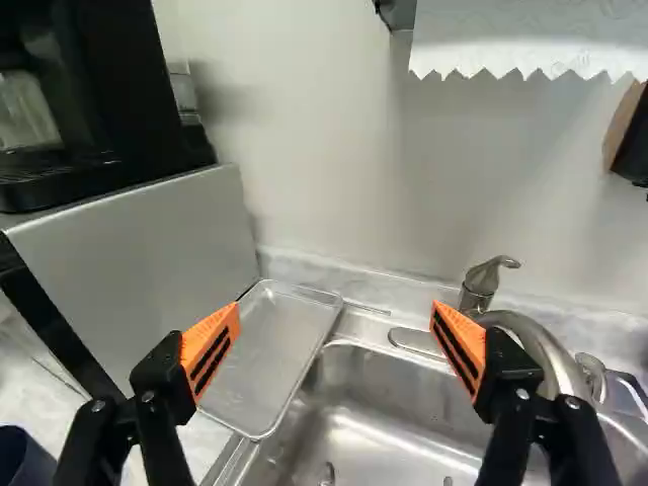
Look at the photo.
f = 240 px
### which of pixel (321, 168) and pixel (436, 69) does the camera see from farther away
pixel (321, 168)

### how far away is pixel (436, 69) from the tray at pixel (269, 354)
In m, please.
0.495 meters

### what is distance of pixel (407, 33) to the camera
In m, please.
0.354 meters

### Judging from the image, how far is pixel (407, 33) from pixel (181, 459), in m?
0.510 meters

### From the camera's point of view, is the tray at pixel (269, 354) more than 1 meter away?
no

